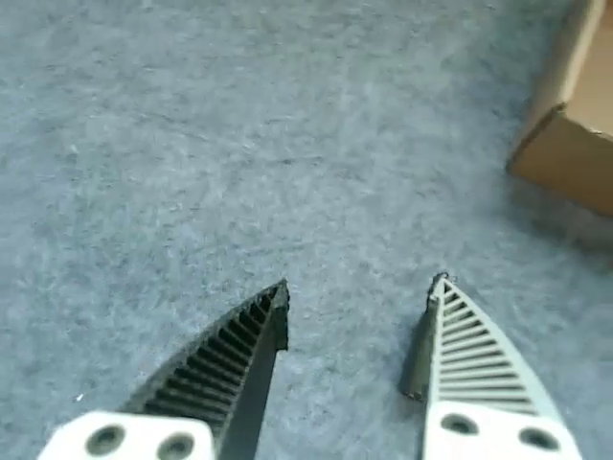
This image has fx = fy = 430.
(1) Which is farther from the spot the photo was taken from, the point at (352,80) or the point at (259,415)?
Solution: the point at (352,80)
